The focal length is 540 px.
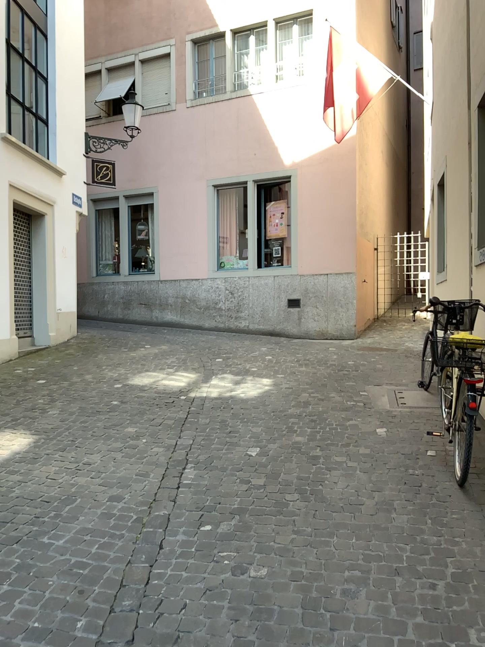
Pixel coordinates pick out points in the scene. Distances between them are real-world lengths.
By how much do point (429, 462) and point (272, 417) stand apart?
1.58 meters

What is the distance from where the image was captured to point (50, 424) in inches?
186

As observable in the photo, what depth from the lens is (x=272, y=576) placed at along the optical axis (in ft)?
8.03

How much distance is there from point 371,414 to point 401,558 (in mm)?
2394

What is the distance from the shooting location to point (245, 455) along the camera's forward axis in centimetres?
405

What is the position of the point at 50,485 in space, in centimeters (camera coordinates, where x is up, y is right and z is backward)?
(-105, -124, -348)

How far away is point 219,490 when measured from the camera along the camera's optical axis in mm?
3434

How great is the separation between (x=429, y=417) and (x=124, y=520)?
2.90 metres

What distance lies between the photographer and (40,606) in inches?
90.0

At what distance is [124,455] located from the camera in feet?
13.3

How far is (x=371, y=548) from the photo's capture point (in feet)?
8.69

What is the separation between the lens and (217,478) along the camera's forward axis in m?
3.64

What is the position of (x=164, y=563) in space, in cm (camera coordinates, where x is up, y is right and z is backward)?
(-116, -38, -260)

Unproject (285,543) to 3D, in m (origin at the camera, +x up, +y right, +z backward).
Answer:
(-1.12, 0.21, -2.73)

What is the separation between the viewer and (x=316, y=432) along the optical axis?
449 cm

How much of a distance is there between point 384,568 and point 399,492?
2.84 feet
